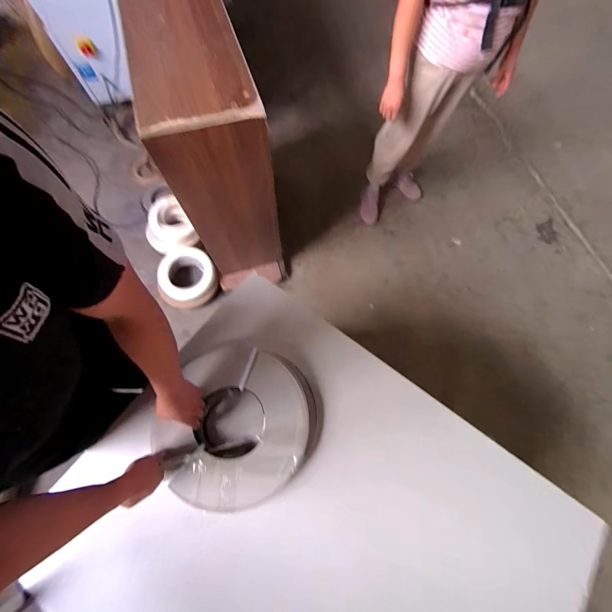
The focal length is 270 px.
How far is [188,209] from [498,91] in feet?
4.578

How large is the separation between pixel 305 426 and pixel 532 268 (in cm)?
185.1

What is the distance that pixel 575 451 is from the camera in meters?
1.385

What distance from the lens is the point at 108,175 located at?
1.850 metres

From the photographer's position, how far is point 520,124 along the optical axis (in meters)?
2.030

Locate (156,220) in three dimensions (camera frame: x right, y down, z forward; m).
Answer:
(-0.865, -0.495, 1.538)

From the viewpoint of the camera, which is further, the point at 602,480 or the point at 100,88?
the point at 100,88

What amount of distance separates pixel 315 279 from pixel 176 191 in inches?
35.13

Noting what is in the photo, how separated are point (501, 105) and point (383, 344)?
213.4 centimetres

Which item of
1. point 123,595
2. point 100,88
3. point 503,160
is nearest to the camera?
point 123,595

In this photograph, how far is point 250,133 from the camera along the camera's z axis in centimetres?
80.3

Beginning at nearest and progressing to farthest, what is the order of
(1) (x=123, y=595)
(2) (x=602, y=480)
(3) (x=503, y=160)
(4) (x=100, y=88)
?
(1) (x=123, y=595)
(2) (x=602, y=480)
(4) (x=100, y=88)
(3) (x=503, y=160)

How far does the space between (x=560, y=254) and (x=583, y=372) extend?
31.57 inches

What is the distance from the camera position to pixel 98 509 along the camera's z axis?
0.475m

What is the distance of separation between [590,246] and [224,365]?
2.462 metres

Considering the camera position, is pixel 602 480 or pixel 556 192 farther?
pixel 556 192

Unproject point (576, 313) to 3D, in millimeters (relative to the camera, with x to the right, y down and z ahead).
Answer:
(1644, 43, 1616)

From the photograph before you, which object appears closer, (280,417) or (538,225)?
(280,417)

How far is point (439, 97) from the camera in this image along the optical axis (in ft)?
3.553

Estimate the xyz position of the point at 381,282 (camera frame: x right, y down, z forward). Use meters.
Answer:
(0.460, -0.144, 1.629)

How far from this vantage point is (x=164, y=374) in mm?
564

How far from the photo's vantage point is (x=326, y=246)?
1.728 meters

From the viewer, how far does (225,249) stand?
131.5cm
